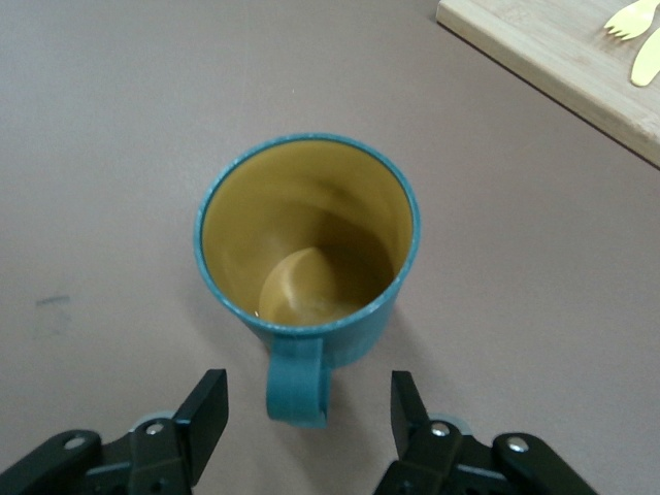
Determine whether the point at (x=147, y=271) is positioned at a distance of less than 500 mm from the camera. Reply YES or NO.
YES
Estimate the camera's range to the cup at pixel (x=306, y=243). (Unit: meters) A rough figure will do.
I'd say 0.24 m.
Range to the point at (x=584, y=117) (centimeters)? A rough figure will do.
Depth: 29 cm.
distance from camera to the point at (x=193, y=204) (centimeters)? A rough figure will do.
The depth is 27 cm.
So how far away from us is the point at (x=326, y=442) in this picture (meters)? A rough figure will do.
About 0.20 m.
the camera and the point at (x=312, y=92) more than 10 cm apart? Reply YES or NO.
YES
